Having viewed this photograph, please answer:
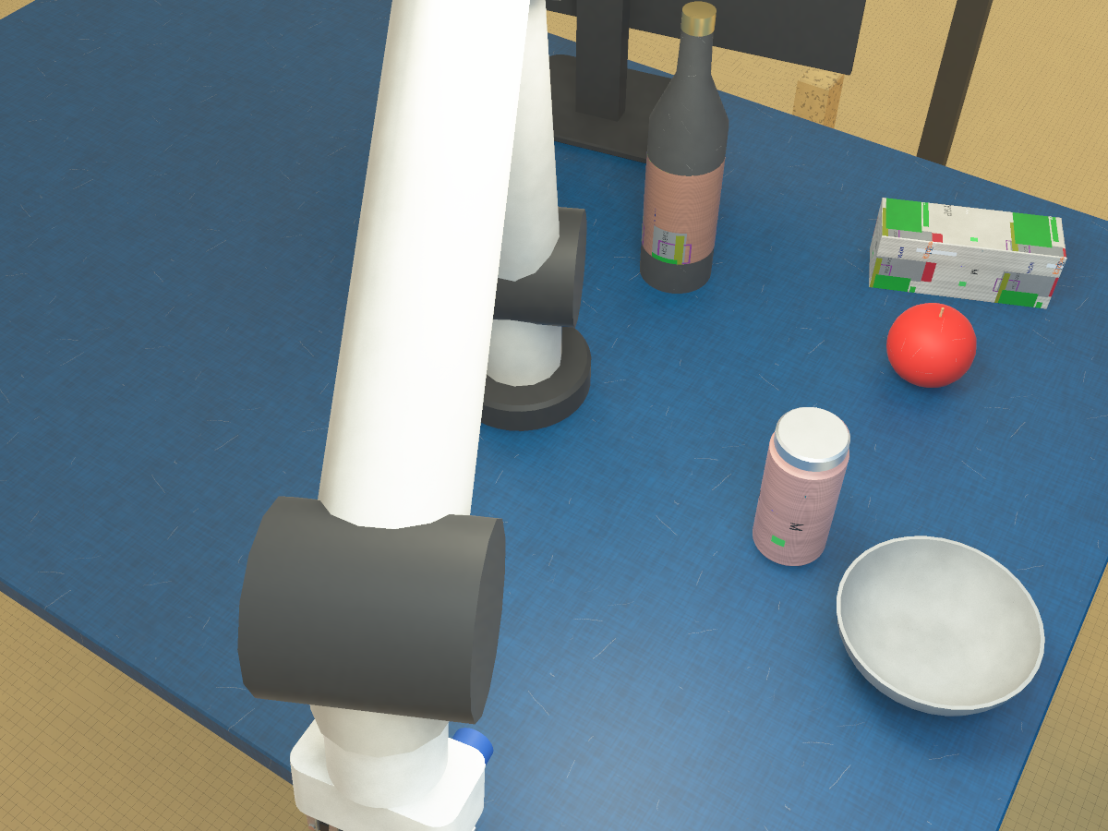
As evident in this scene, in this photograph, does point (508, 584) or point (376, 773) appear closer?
point (376, 773)

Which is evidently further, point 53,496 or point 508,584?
point 53,496

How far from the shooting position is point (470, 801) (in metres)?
0.686

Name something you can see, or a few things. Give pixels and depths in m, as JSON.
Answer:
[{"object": "monitor", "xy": [739, 27], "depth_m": 1.342}, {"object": "jar", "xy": [800, 486], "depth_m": 0.954}]

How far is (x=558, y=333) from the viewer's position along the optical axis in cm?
111.7

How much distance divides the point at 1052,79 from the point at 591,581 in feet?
8.736

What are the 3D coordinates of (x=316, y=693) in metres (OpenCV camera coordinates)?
(-0.115, 0.135, 0.589)

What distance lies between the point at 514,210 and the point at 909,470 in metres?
0.444

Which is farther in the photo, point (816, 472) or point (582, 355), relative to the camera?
point (582, 355)

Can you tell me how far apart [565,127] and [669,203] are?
0.315 meters

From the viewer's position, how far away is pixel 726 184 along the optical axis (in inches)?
54.95

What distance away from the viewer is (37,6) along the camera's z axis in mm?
1666

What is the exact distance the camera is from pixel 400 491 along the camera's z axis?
1.955 feet

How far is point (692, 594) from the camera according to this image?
102.0 cm

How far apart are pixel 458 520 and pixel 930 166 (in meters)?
1.007

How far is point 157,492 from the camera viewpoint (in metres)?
1.095

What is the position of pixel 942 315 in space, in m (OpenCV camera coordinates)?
(0.363, -0.094, 1.137)

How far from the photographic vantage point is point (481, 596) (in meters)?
0.579
